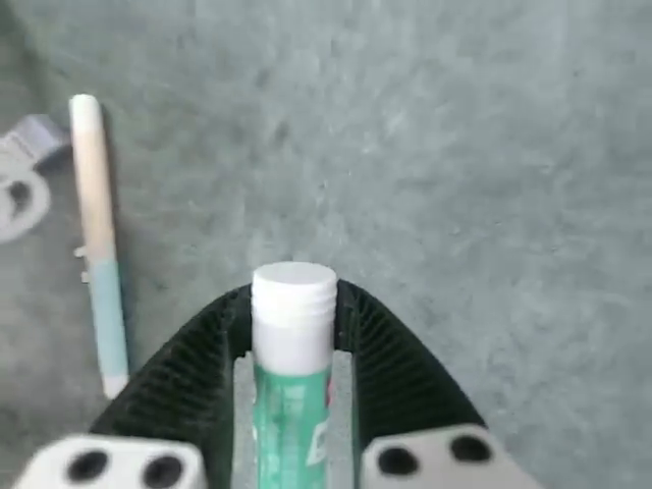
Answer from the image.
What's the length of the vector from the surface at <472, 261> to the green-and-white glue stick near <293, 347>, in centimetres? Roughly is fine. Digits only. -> 12
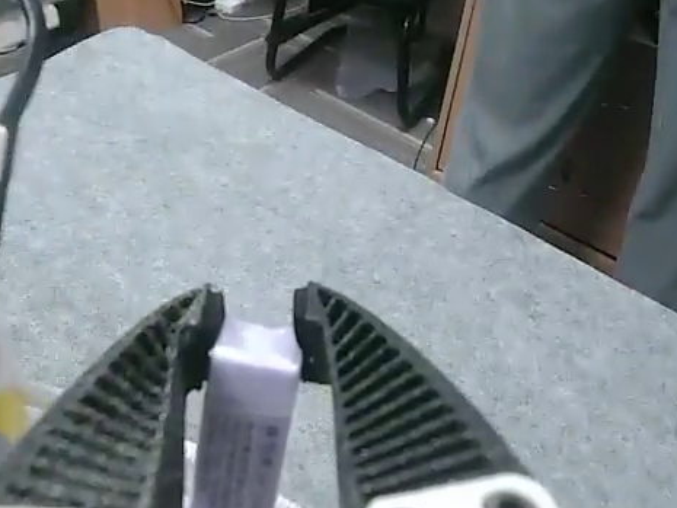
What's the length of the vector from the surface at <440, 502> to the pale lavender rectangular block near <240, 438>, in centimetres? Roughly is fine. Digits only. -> 5
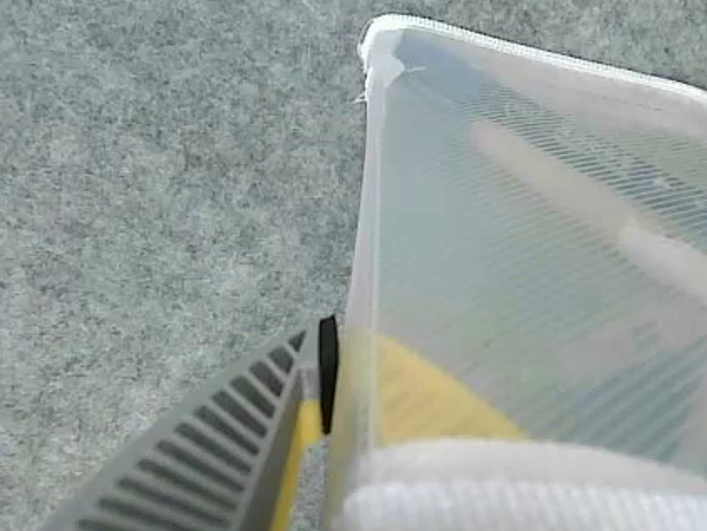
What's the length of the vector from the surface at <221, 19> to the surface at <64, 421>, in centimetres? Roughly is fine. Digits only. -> 15
